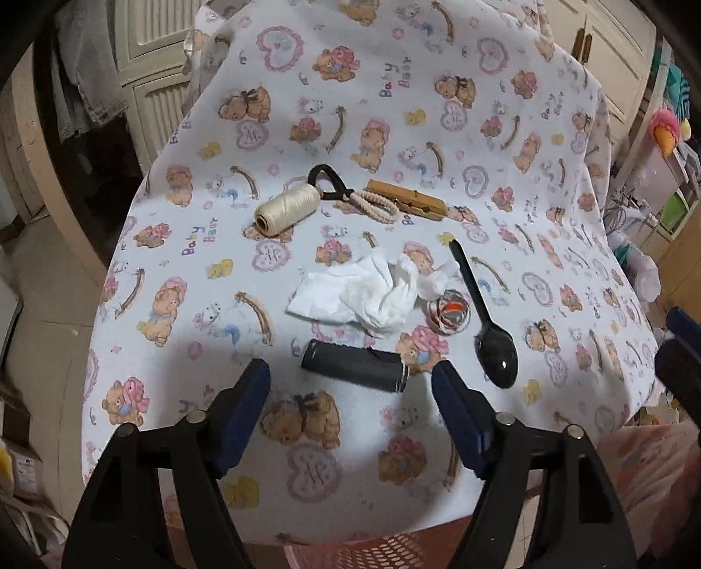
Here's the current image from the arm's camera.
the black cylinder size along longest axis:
50 millimetres
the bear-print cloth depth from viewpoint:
161 millimetres
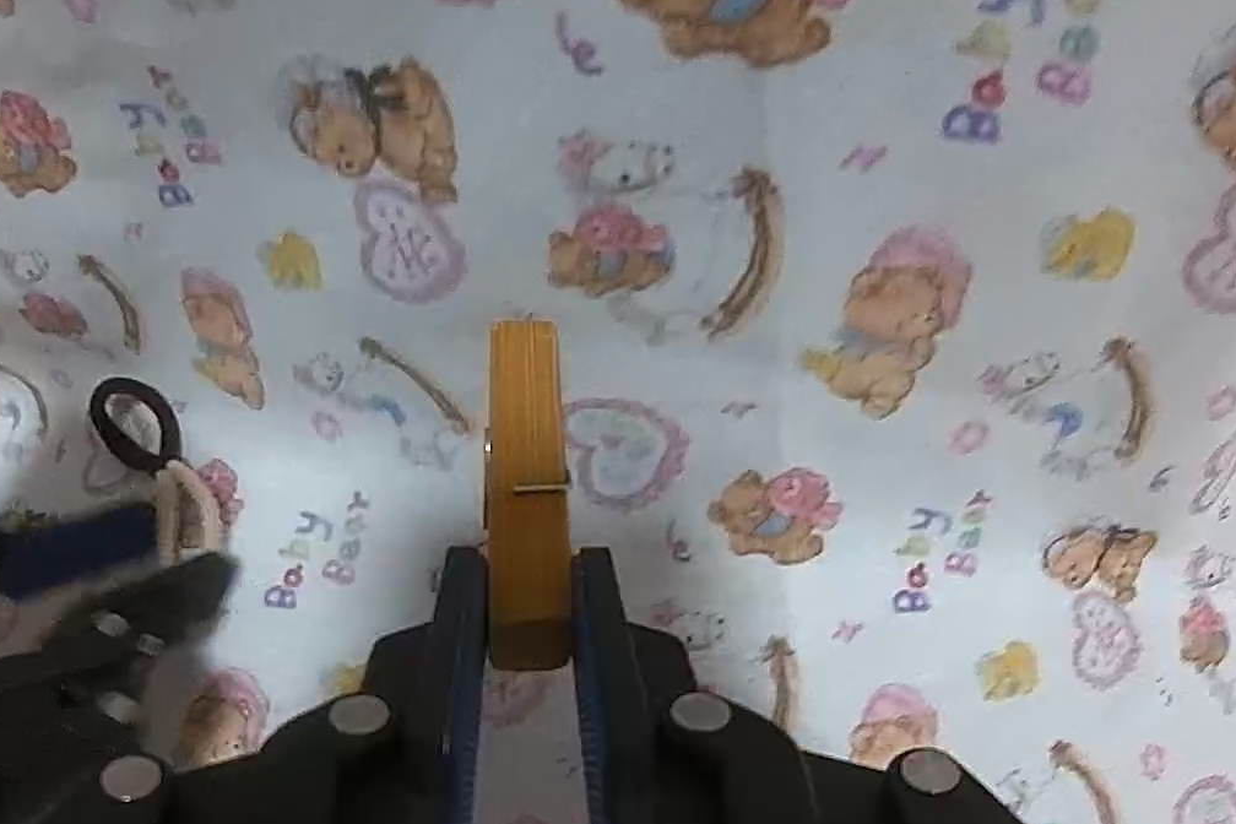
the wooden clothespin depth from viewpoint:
125 millimetres
